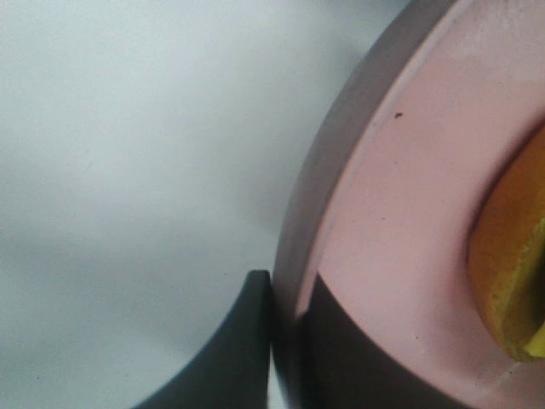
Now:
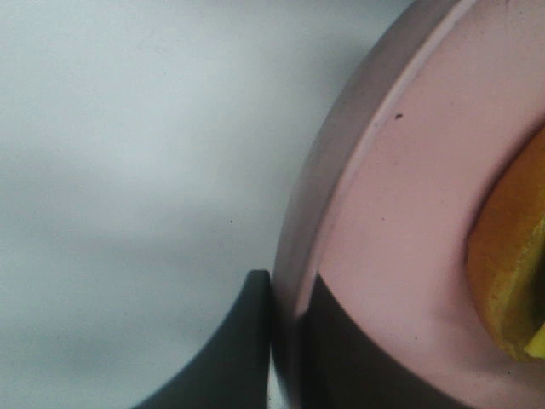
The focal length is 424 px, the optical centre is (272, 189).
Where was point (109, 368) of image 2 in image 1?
[215, 315]
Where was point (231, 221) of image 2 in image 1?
hidden
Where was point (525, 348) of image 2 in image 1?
moved
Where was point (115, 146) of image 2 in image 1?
[259, 121]
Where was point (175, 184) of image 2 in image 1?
[295, 160]
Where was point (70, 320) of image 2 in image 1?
[198, 266]
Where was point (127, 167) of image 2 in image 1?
[265, 140]
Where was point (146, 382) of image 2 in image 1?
hidden
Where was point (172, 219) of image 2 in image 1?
[286, 190]
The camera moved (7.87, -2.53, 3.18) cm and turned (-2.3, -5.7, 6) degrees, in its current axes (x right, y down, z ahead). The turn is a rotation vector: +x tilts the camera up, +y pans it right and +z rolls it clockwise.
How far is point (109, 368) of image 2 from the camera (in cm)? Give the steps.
Same point in image 1: (215, 315)
Lens distortion: small
Without the rotation = (215, 315) rotated by (2.3, 5.7, -6) degrees = (270, 299)
Disparity in x = 270 - 109 = 161 px
Pixels from centre = 270 - 272 = -2 px
Depth = (focal length · move right - pixels from centre · move ahead) / disparity = (424 · 7.87 - (-2) · 3.18) / 161 = (3336.88 - (-6.36)) / 161 = 3343.24 / 161 = 20.8 cm
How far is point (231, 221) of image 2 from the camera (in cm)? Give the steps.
Same point in image 1: hidden, so can't triangulate
Depth ≈ 22.0 cm
